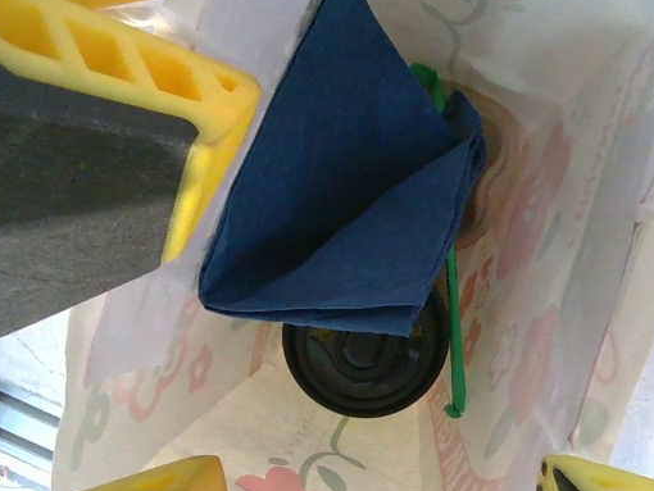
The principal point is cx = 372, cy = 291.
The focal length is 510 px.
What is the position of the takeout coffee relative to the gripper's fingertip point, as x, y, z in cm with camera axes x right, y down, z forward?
-0.5, 0.4, 16.9
